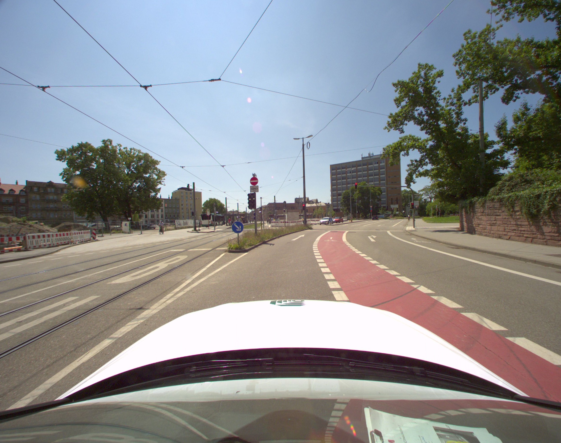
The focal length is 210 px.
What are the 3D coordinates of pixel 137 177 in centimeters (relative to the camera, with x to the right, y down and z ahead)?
(-3813, -1086, 5455)

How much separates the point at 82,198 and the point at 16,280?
5489 cm

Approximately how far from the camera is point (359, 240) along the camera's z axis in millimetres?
14318

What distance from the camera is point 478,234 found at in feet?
46.9

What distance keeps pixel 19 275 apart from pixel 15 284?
5.25 feet

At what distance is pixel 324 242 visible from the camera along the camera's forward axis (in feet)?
42.9

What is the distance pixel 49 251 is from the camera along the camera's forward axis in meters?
13.2

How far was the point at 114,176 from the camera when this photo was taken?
43.9m

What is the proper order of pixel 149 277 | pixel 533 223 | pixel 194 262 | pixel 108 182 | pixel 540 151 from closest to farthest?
1. pixel 149 277
2. pixel 194 262
3. pixel 533 223
4. pixel 540 151
5. pixel 108 182

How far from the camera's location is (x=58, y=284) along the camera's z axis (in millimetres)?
5286

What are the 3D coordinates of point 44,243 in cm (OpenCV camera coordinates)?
(-1750, 166, 1530)

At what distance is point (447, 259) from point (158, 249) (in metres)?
13.8

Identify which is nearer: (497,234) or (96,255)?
(96,255)

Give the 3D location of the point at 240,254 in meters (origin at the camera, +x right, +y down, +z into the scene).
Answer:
(-1.94, 1.52, 9.36)

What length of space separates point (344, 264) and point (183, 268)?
5194 millimetres

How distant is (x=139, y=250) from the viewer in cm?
1206

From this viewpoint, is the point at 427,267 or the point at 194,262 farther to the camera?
the point at 194,262

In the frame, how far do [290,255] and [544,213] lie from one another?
11.2 meters

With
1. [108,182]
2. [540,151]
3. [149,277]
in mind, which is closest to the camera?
[149,277]

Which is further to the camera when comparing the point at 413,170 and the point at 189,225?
the point at 189,225

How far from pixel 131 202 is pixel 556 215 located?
6135cm

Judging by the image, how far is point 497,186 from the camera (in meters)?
12.7

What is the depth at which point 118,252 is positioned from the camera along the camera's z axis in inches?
454
